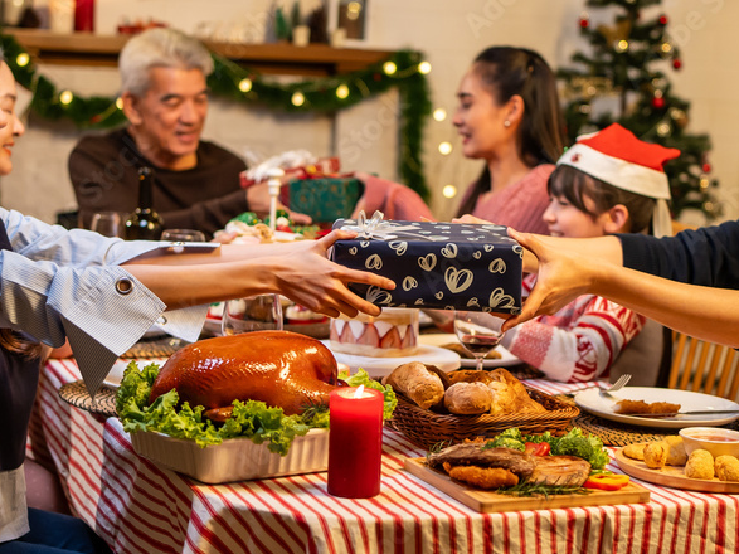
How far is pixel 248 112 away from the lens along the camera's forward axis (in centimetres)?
548

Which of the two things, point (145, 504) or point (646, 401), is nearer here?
point (145, 504)

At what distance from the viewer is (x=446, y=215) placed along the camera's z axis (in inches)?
225

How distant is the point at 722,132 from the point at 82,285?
4867mm

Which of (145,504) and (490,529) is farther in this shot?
(145,504)

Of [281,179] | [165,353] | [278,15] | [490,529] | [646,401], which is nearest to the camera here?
[490,529]

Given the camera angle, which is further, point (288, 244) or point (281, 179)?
point (281, 179)

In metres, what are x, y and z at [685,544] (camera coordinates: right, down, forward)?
(0.42, 0.35, 1.37)

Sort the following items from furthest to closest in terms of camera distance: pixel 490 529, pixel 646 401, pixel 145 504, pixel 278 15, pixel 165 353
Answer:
1. pixel 278 15
2. pixel 165 353
3. pixel 646 401
4. pixel 145 504
5. pixel 490 529

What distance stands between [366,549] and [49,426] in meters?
1.29

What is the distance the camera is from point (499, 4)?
561 centimetres

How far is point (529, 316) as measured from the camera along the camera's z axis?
1.73 meters

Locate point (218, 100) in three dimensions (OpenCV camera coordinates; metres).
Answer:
(-0.77, -0.91, 5.41)

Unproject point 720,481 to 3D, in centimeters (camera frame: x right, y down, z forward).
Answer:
(48, 28, 141)

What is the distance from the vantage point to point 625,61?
16.5ft

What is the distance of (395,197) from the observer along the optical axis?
323 cm

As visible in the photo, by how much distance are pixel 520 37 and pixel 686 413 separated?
4.23 metres

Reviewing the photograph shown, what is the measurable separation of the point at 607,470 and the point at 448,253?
1.29 ft

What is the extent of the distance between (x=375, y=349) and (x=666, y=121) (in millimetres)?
3339

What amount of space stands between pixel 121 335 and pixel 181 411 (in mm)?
214

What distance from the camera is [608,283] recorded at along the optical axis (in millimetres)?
1794

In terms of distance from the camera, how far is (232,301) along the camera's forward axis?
2.12 metres

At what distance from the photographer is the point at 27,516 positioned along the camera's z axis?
1.82 meters
